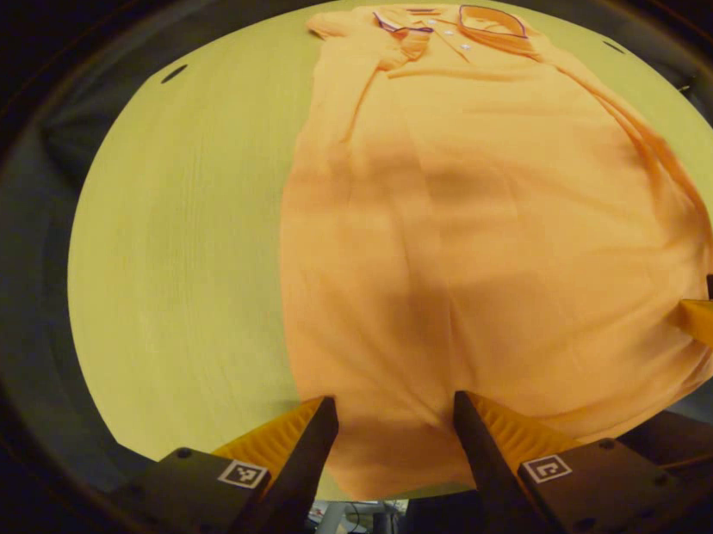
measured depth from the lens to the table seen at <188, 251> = 0.172 metres.
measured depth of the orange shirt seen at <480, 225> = 0.140 metres.
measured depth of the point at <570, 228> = 0.130 metres.
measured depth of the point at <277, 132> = 0.179 metres.
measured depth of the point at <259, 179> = 0.172 metres.
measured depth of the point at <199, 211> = 0.177 metres.
